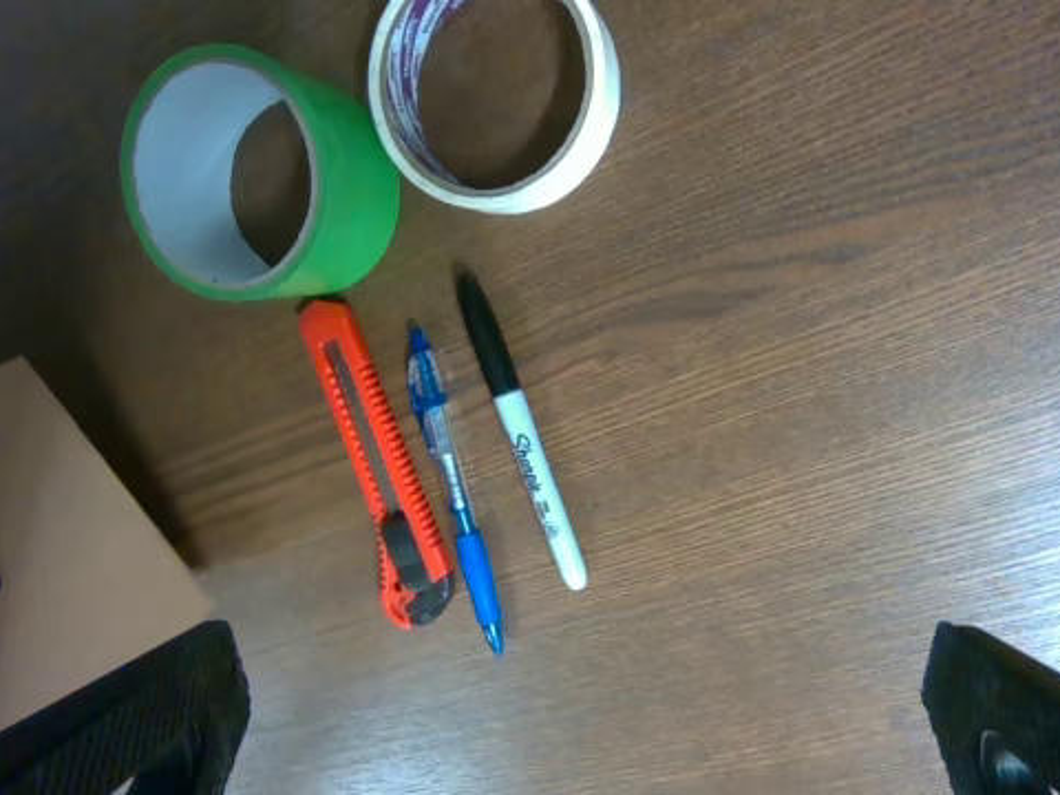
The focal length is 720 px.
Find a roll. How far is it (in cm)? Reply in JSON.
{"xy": [208, 91], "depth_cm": 27.1}
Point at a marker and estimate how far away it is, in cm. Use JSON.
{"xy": [482, 330], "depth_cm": 28.9}
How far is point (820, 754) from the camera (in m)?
0.292
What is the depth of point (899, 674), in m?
0.278
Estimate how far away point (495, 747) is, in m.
0.330
